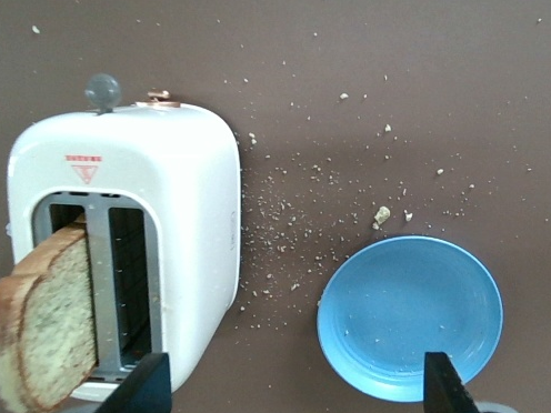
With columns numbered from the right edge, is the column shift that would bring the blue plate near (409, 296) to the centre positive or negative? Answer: Positive
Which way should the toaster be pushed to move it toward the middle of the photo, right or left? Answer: Right
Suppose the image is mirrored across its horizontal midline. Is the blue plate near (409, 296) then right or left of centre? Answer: Right
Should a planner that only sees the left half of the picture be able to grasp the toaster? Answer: Yes
